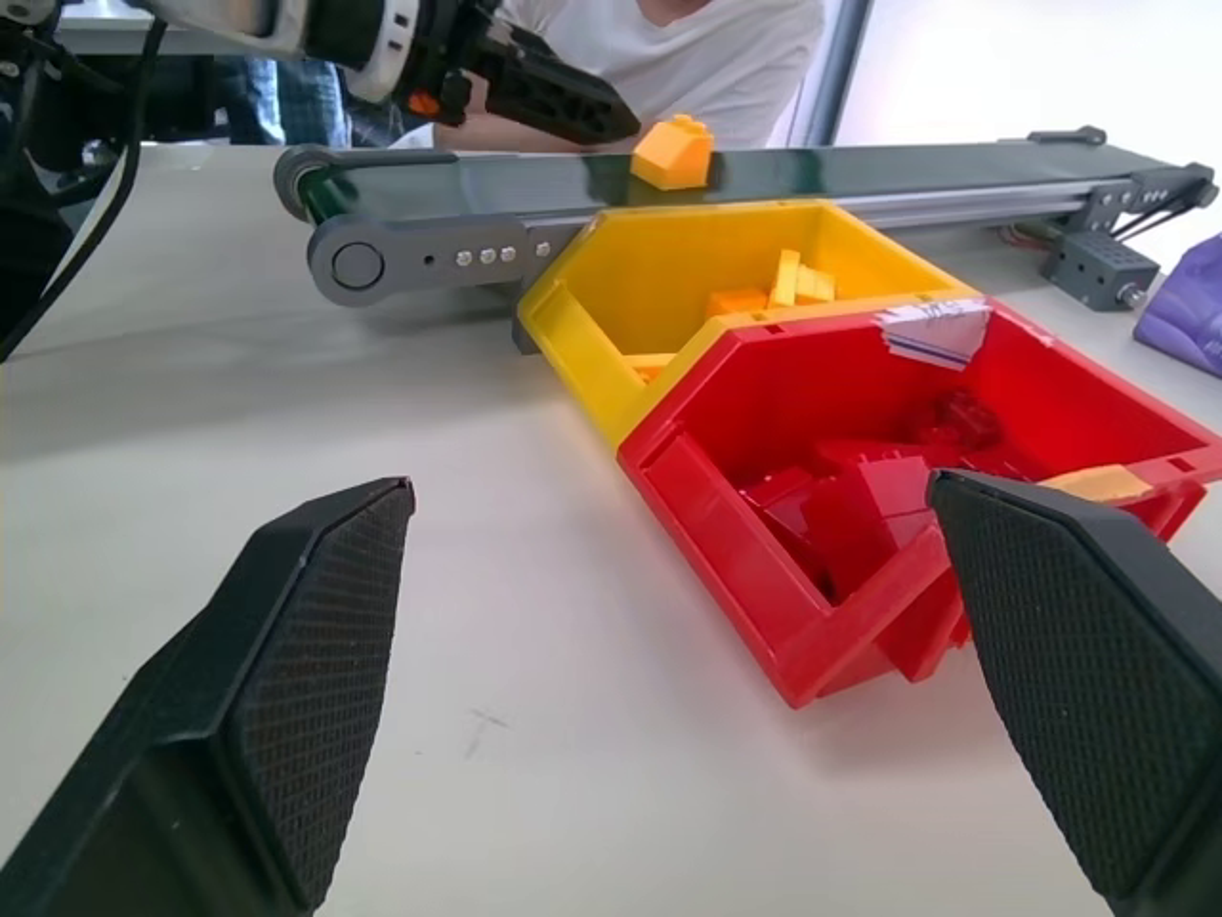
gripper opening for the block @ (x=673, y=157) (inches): 1.7
